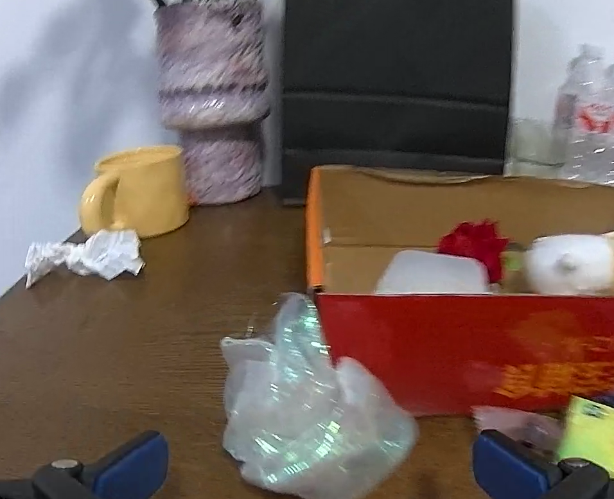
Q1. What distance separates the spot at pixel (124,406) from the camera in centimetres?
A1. 23.4

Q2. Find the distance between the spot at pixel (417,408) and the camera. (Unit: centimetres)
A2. 21.7

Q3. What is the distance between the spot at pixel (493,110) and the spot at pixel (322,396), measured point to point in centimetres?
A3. 43.7

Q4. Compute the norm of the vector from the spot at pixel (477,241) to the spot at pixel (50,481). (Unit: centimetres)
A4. 30.7

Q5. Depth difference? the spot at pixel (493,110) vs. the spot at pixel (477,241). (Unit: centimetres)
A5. 16.3

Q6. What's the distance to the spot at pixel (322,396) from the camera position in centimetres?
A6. 16.0

